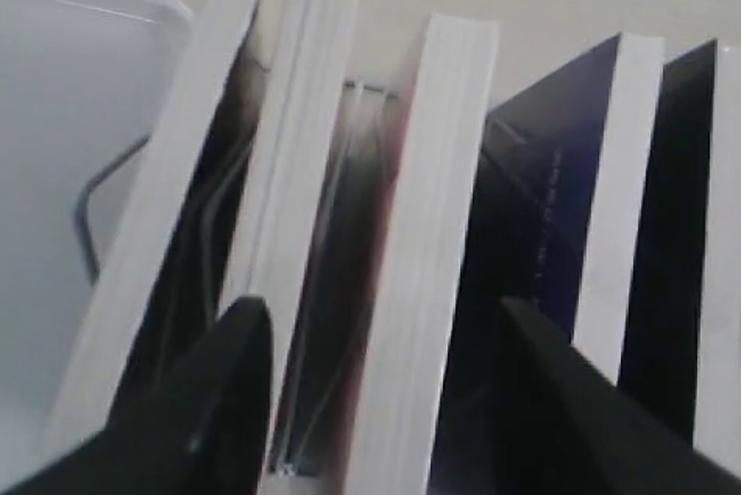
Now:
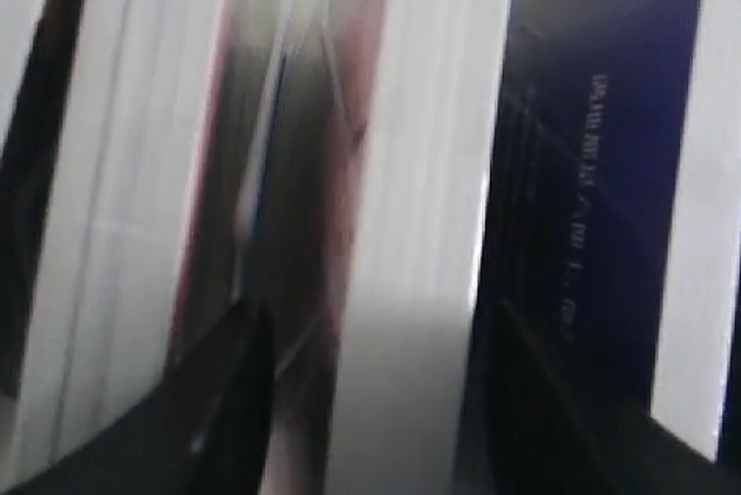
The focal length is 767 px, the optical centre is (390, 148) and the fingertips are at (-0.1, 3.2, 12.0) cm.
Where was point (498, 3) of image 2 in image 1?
[478, 110]
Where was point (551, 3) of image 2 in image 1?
[528, 112]
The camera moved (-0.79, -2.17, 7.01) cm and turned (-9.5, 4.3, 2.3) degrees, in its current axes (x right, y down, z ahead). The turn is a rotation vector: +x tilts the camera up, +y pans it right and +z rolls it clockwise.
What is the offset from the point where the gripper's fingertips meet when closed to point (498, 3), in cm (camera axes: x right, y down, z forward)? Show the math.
Match in image 1: (478, 110)
Lens distortion: small
Corrected for the turn = (478, 110) rotated by (9.5, -4.3, -2.3) degrees = (417, -22)
Disparity in x = 417 - 498 = -81 px
Pixels from centre = 417 - 390 = 27 px
Depth = (focal length * move right - pixels from centre * move ahead) / disparity = (767 * (-0.79) - 27 * 7.01) / (-81) = (-605.93 - 189.27) / (-81) = -795.2 / (-81) = 9.8 cm
Right of the camera = (x - centre x) * depth / focal length = (498 - 390) * 9.8 / 767 = 1.4 cm
Down from the camera = (y - centre y) * depth / focal length = (3 - 148) * 9.8 / 767 = -1.9 cm
From the fingertips = (right, down, depth) - fingertips = (1.4, -1.9, 9.8) - (-0.1, 3.2, 12.0) = (1.5, -5.1, -2.2) cm
Between the fingers? no
